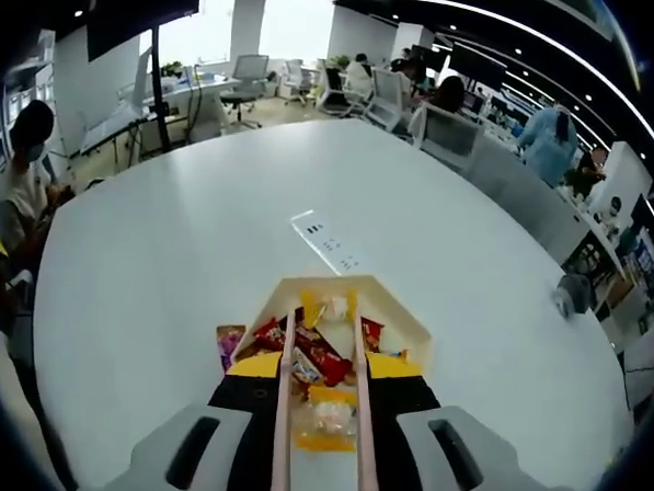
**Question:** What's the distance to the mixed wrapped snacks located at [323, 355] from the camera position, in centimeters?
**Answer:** 22.3

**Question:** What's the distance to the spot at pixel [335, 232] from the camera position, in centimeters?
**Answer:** 38.0

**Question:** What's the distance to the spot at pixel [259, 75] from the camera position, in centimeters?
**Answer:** 204.0

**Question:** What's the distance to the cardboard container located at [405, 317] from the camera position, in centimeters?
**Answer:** 26.0

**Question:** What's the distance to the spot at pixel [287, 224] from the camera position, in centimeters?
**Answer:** 37.7

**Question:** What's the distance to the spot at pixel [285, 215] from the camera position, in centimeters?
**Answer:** 39.3

